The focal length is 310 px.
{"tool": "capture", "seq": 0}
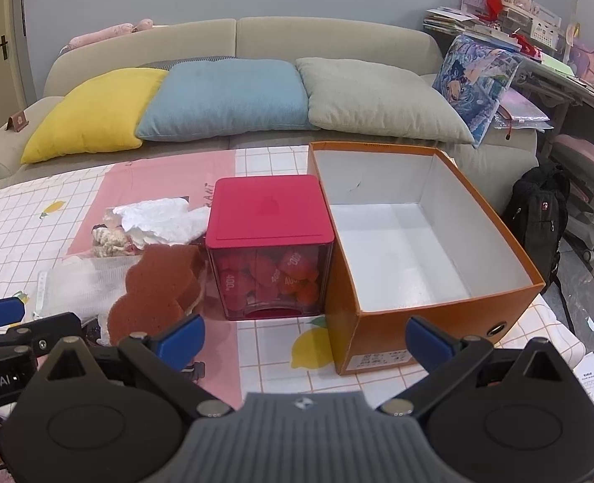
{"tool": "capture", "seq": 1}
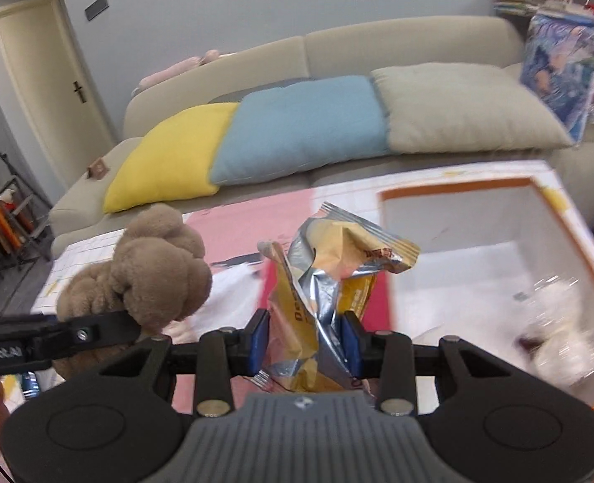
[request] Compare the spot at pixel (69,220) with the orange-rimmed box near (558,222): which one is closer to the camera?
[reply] the orange-rimmed box near (558,222)
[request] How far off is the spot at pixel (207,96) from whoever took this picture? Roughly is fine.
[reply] 50 in
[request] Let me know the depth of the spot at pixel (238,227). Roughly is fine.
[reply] 24 in
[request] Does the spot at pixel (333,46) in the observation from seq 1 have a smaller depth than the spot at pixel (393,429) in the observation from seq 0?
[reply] no
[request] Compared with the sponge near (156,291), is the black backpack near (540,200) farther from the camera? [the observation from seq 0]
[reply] yes
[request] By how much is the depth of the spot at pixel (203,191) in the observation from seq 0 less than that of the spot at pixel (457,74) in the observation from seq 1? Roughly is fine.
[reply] 5 in
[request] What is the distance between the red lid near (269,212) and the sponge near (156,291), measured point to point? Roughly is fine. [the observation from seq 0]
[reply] 5 in
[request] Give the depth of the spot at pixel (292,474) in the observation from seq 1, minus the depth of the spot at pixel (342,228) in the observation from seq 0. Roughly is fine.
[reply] -17 in
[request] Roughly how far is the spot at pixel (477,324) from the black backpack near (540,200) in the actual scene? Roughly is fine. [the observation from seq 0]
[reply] 30 in
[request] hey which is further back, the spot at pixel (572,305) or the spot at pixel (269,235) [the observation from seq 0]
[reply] the spot at pixel (572,305)
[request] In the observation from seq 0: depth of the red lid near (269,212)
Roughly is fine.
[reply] 12 in
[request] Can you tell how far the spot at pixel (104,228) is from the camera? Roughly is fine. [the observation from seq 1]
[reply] 33 in
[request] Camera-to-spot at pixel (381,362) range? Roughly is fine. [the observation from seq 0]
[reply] 11 in
